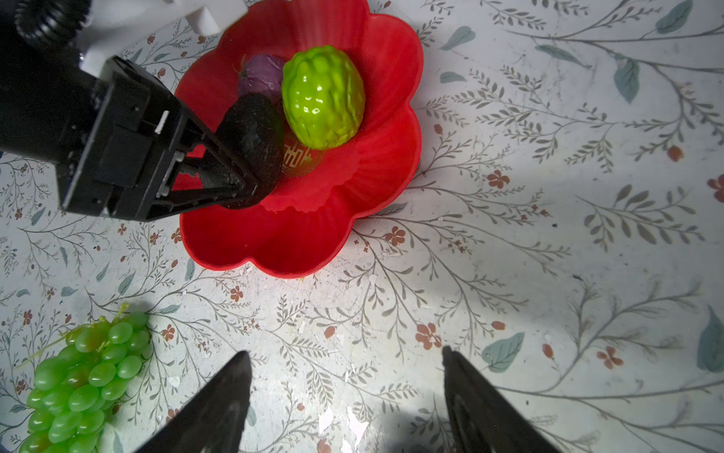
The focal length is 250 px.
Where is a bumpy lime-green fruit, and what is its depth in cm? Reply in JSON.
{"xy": [322, 87], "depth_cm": 18.5}
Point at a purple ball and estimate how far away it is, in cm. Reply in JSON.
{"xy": [260, 77], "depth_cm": 22.6}
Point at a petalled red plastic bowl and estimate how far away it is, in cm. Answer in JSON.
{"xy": [290, 233], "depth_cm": 22.9}
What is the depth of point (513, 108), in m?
0.209
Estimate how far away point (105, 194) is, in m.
0.130
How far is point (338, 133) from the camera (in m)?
0.213
